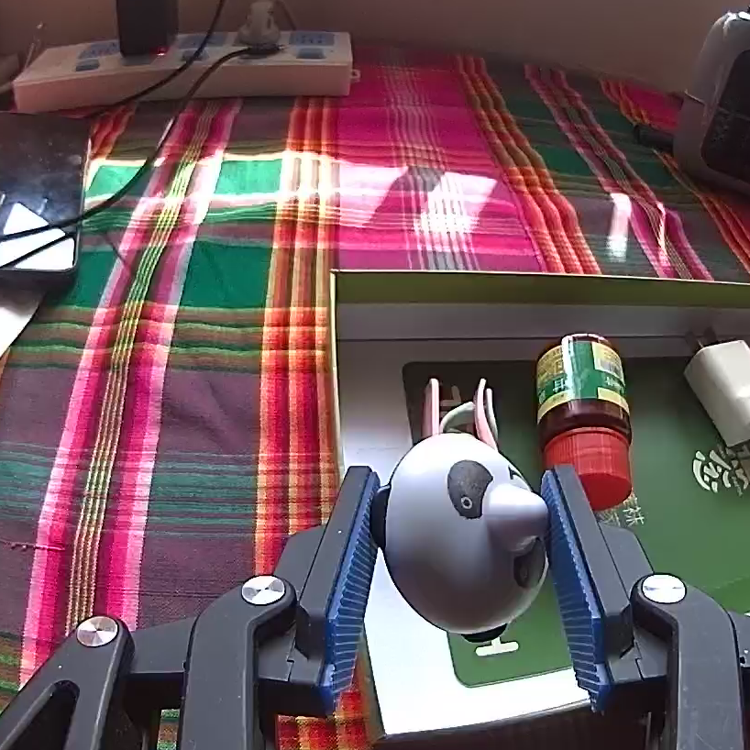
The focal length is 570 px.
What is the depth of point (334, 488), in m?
0.172
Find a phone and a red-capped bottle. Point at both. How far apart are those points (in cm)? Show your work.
Phone: at (9, 200), depth ≈ 20.1 cm
Red-capped bottle: at (582, 411), depth ≈ 17.4 cm
Offset in the image plane ≈ 26.8 cm
Depth offset = 20.1 − 17.4 = 2.7 cm
Straight-line distance = √(offset in the image plane² + depth offset²) = √(26.8² + 2.7²) = 26.9 cm
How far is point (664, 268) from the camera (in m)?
0.293
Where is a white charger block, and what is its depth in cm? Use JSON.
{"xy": [733, 392], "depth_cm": 20.7}
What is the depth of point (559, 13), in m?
0.448
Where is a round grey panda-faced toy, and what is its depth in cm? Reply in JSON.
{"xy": [463, 553], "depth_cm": 10.4}
